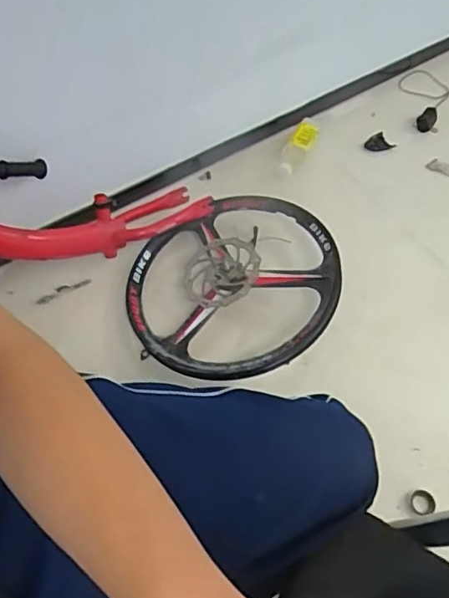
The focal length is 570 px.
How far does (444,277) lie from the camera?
1.23m

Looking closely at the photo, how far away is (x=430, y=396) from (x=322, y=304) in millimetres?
270

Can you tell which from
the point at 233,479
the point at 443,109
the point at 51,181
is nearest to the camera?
the point at 233,479

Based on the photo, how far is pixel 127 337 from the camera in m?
1.14

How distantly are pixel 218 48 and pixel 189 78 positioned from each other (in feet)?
0.26

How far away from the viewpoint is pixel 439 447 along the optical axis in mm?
1004

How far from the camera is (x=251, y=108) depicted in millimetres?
1243

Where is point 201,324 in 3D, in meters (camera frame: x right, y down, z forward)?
(-0.043, 0.046, 1.053)

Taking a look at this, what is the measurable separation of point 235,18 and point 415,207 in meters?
0.71

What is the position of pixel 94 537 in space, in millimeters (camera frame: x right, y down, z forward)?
(-71, 130, 318)

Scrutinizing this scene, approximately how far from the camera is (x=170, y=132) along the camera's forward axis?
42.34 inches

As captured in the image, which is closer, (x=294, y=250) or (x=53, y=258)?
(x=53, y=258)

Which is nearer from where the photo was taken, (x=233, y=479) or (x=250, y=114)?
(x=233, y=479)

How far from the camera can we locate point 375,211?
1.31 m

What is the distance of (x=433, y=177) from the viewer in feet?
4.52

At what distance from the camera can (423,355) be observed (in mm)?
1101

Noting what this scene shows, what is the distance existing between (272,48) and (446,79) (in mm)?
704

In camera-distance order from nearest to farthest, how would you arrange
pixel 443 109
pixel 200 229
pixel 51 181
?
pixel 51 181, pixel 200 229, pixel 443 109

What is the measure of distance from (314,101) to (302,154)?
0.560 feet

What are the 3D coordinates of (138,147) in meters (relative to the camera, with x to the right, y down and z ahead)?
(-0.161, -0.284, 1.071)

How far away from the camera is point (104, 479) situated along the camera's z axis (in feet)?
1.07

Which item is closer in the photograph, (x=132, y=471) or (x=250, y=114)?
(x=132, y=471)

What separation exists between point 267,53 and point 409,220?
512 mm
